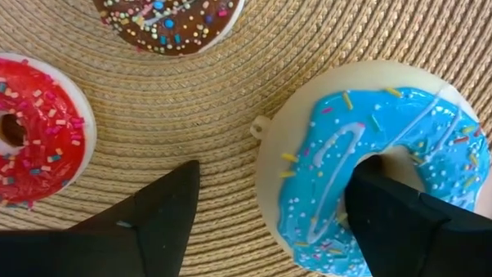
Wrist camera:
Input: Is the right half of the image free of the light blue donut at (365, 122)?
Output: No
Input: Suppose the robot spins its wrist half a turn around the camera's viewing axis. Would the small brown donut at (172, 19) then appear right or left of the light blue donut at (365, 122)?
Output: Right
Input: Which side of the image, left or right, is nearer to the small brown donut at (172, 19)?
Output: Left
